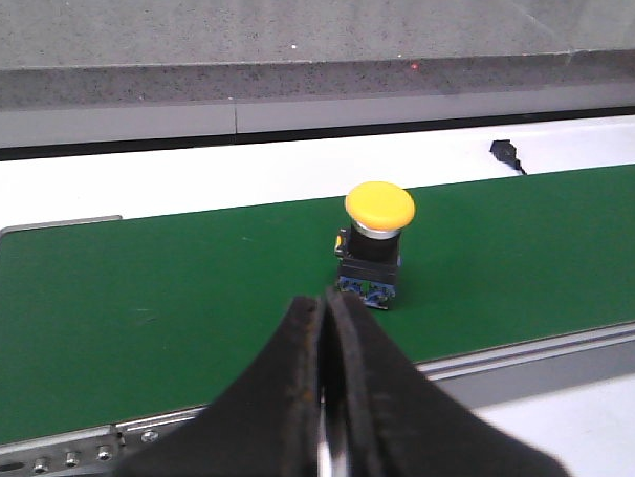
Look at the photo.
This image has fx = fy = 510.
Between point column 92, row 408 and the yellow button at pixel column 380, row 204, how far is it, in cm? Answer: 18.3 cm
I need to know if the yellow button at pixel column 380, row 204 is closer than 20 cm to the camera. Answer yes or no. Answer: no
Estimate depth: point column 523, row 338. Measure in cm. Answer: 31.8 cm
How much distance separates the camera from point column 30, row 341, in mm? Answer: 294 mm
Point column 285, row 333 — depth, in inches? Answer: 3.6 in
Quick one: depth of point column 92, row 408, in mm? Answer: 269 mm
